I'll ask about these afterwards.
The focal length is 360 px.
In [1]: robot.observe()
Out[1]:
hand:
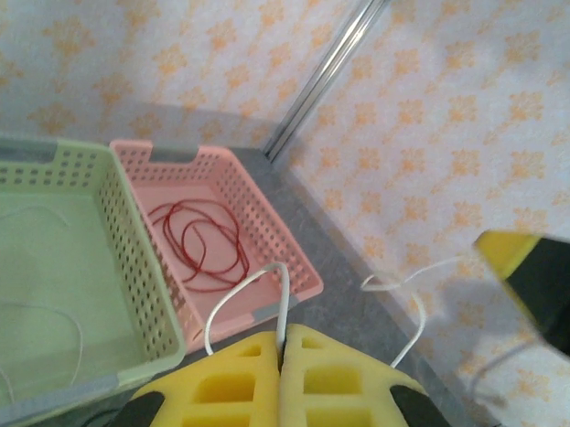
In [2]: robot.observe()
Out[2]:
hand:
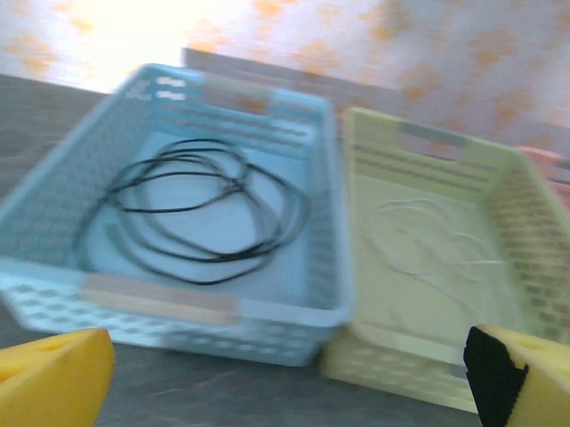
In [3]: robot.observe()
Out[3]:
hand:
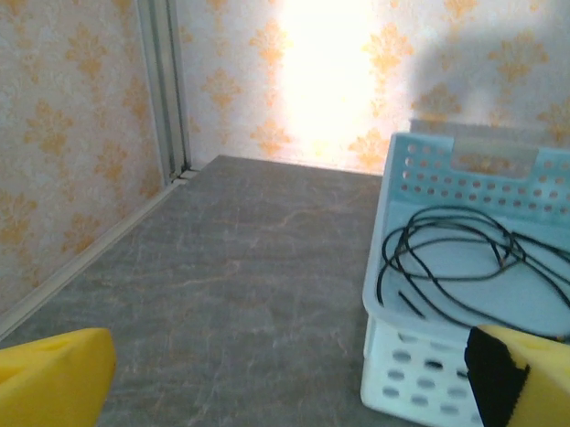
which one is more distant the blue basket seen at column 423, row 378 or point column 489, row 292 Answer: Point column 489, row 292
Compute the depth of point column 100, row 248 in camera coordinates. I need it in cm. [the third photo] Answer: 34.3 cm
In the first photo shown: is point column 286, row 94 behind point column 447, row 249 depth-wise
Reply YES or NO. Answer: YES
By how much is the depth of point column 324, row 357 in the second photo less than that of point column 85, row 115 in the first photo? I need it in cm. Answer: 28.4 cm
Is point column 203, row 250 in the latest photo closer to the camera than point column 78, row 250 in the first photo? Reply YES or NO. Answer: YES
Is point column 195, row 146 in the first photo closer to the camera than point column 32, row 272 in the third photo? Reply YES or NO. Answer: NO
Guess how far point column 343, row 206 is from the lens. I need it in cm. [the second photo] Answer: 27.0 cm
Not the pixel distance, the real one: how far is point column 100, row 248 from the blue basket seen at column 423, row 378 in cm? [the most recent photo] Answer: 30.2 cm
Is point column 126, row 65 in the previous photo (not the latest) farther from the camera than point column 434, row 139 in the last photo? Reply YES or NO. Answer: YES
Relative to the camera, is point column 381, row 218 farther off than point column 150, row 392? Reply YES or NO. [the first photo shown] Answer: YES
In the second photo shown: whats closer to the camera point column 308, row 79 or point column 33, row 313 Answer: Point column 33, row 313
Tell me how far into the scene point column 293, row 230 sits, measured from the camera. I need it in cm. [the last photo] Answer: 37.0 cm
